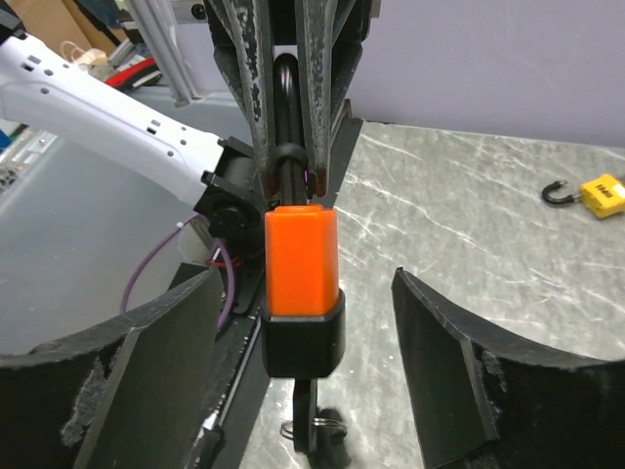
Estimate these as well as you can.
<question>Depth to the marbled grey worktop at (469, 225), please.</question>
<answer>About 48.5 centimetres</answer>
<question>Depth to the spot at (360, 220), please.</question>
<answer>About 51.1 centimetres</answer>
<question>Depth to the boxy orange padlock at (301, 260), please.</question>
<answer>About 9.2 centimetres</answer>
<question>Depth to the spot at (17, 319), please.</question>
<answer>About 49.0 centimetres</answer>
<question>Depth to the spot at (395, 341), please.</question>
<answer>About 41.6 centimetres</answer>
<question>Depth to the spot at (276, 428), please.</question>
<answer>About 38.3 centimetres</answer>
